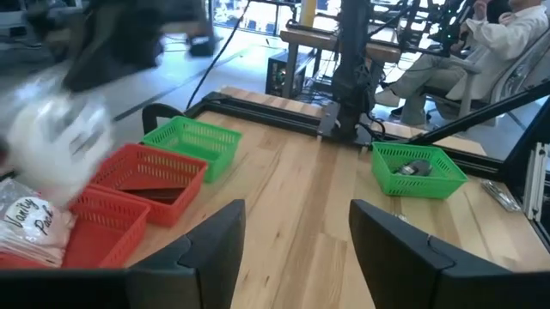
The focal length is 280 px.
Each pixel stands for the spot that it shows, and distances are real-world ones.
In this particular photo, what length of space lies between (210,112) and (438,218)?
1.869 ft

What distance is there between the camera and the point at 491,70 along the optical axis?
164.7cm

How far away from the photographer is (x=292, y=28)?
5.908ft

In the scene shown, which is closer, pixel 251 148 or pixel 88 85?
pixel 88 85

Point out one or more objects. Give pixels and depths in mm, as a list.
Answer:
- packet (30, 225): 314 mm

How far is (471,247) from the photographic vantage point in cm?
43.9

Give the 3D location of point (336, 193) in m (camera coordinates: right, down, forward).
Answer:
(0.110, 0.067, 0.514)

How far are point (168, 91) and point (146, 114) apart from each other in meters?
2.41

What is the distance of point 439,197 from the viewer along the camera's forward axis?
529 millimetres

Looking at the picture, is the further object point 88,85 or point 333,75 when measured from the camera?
point 333,75

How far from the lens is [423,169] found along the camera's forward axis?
541 millimetres

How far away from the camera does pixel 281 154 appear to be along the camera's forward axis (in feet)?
1.99

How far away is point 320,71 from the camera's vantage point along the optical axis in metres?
3.10

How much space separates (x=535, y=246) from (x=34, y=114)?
673 mm

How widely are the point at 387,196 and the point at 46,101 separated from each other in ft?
1.67

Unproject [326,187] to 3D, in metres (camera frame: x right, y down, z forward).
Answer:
(0.093, 0.057, 0.525)

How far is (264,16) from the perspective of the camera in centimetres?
413.2

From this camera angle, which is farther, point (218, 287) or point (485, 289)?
point (218, 287)
